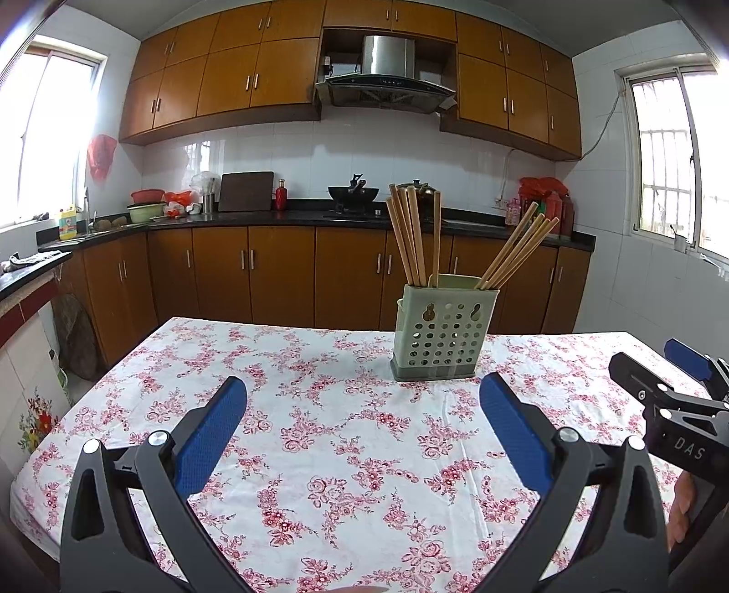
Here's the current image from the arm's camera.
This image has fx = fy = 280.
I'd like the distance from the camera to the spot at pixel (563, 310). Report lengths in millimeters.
1676 millimeters.
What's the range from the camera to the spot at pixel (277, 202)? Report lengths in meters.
1.844 meters.
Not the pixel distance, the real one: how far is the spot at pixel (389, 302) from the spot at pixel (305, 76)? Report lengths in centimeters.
149.7 centimeters.
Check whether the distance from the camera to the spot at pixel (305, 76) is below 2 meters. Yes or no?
Yes.
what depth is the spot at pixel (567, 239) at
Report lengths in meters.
1.667 meters.
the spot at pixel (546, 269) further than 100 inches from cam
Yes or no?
No.
